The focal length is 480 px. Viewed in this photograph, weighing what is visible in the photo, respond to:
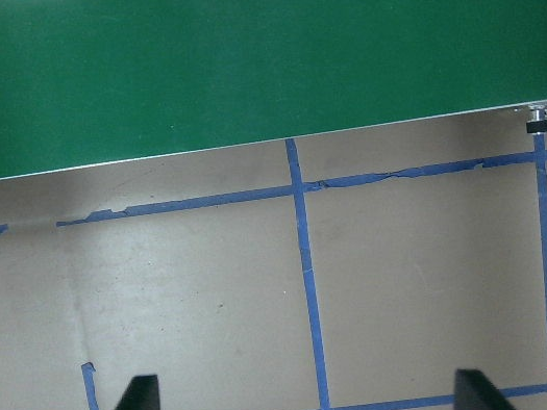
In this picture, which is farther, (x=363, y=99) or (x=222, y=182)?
(x=222, y=182)

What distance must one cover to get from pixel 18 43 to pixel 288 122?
23.9 cm

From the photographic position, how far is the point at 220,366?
1.686ft

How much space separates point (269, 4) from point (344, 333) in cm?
32.8

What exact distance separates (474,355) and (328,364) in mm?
153

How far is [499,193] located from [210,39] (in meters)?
0.32

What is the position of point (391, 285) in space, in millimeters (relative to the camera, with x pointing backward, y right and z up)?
(-498, 121, -83)

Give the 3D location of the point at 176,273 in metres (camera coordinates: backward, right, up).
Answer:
(-0.503, -0.101, -0.071)

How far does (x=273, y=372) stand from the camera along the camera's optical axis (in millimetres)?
513

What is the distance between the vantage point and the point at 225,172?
488 millimetres

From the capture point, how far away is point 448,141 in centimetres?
47.9

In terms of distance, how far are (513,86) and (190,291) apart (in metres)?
0.36

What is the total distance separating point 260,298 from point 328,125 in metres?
0.20

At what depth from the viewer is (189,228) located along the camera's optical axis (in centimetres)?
49.6

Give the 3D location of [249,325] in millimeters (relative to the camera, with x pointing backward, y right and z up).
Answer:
(-507, -25, -127)

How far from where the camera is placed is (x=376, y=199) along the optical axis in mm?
488

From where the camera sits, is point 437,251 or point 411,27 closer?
point 411,27

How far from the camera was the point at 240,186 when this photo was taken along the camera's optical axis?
490 millimetres

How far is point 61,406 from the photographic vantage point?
0.52 metres

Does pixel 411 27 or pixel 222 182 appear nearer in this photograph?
pixel 411 27

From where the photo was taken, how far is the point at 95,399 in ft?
1.71
